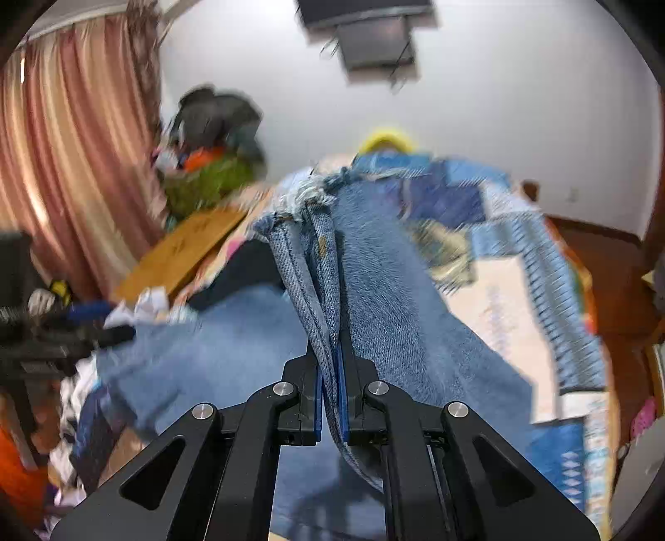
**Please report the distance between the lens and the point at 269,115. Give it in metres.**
About 1.480 metres.

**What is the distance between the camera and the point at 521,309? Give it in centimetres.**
About 27.5 centimetres.

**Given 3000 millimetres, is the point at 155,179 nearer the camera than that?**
Yep.

